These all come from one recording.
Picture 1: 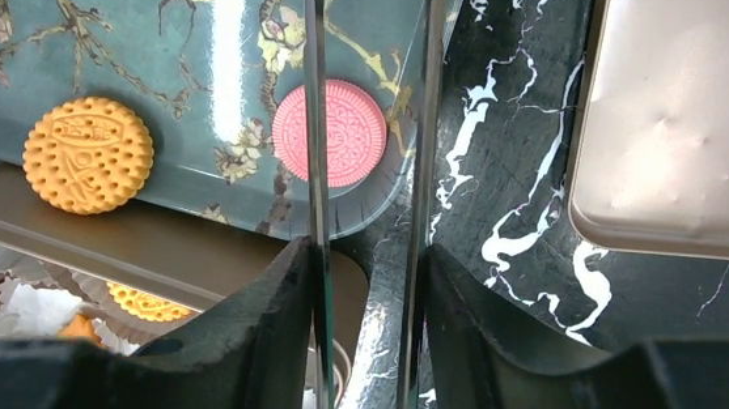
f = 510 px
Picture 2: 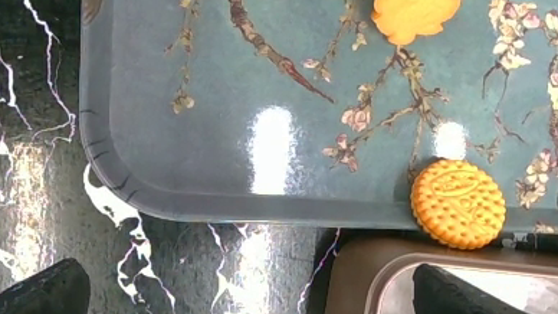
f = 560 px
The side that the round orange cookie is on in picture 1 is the left.
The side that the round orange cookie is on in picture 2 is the right.
